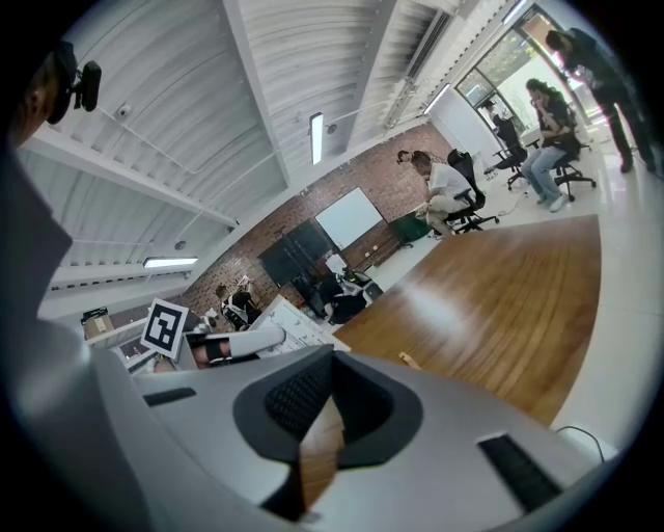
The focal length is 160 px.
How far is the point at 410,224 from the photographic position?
9.927ft

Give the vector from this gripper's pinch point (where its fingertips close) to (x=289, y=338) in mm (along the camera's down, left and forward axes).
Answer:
(54, 54, 107)

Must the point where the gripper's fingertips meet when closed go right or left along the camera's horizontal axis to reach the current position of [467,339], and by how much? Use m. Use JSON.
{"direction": "right", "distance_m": 0.260}

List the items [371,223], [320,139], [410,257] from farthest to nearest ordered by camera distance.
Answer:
[371,223]
[410,257]
[320,139]

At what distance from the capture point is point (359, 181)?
3497 millimetres

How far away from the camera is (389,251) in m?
3.420

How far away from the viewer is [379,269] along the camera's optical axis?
323.3 cm

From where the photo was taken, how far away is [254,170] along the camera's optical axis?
240.1cm

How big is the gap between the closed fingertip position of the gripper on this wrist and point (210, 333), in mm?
168

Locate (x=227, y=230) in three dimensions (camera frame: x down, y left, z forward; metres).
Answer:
(-0.825, 2.467, 3.299)

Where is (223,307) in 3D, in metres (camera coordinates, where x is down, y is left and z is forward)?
(0.648, 1.659, 2.098)

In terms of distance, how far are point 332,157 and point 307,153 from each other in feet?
2.563

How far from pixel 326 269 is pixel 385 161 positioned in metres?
3.220

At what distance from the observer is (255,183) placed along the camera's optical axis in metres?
2.743

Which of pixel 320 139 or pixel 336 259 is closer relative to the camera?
pixel 320 139

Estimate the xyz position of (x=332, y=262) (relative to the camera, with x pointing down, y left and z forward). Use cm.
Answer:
(-4.9, -1.8, 307.7)

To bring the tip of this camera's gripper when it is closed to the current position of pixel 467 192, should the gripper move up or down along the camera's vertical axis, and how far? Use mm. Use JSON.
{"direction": "up", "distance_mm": 864}

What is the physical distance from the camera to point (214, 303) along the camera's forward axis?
3.284 meters

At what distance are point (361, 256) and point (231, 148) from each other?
3.017m

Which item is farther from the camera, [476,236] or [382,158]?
[382,158]

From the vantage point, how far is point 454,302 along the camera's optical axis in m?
0.318

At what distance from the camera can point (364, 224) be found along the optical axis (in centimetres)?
318.4

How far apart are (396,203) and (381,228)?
83.7 cm

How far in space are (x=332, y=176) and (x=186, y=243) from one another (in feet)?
11.744

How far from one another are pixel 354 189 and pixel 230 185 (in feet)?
7.743

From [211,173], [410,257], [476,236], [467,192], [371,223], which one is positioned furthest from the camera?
[371,223]
